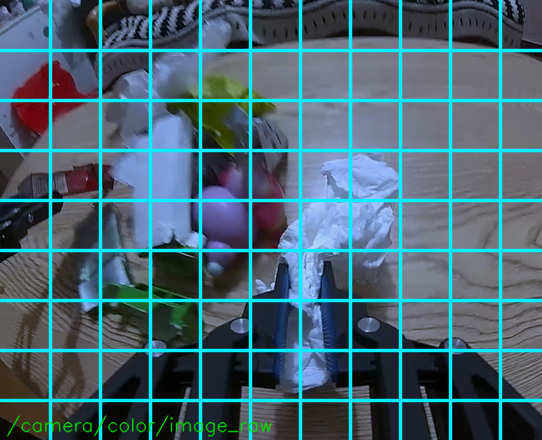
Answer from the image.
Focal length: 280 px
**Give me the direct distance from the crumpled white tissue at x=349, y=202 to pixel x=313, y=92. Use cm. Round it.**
22

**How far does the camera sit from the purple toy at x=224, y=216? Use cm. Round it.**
18

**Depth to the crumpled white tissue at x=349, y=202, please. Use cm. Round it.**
13

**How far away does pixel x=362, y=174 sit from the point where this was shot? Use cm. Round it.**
14

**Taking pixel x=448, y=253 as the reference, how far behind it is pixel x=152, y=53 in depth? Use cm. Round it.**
64

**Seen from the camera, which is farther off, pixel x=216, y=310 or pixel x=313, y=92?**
pixel x=313, y=92

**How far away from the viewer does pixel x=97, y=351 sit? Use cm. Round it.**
18

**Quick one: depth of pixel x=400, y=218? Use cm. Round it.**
19

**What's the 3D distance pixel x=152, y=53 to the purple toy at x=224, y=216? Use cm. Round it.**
94

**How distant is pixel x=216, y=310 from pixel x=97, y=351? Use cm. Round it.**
12

